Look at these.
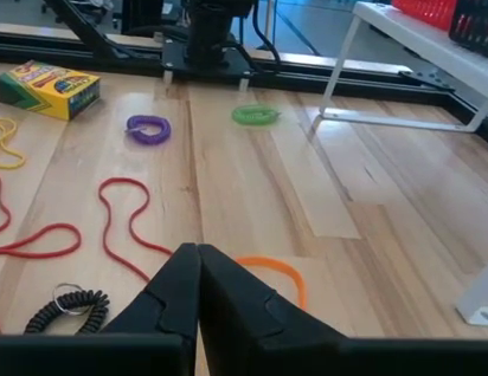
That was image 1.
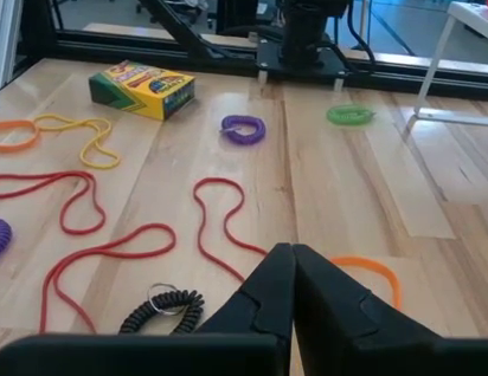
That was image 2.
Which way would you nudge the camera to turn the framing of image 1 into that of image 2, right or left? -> left
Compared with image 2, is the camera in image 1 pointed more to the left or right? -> right
